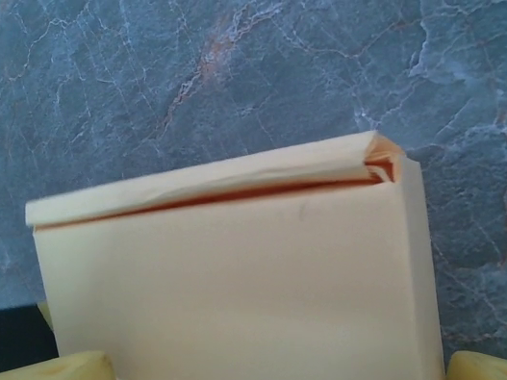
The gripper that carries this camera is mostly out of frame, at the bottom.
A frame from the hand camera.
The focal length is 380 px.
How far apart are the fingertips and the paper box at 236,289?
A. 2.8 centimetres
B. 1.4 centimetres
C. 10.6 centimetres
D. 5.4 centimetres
A. 2.8 centimetres

